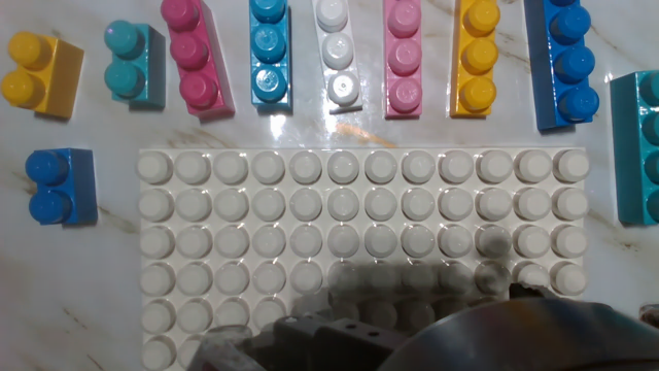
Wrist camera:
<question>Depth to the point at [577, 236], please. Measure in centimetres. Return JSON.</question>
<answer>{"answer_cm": 39.1}</answer>
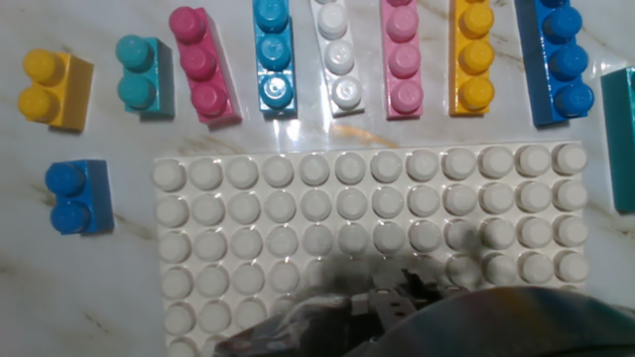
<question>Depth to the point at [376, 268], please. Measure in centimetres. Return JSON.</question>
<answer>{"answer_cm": 40.2}</answer>
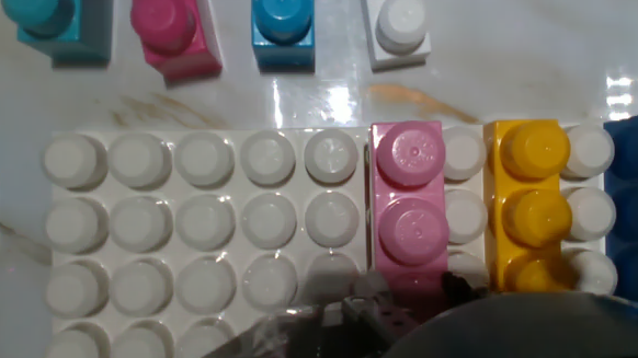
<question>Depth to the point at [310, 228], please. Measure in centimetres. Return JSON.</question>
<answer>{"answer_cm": 24.7}</answer>
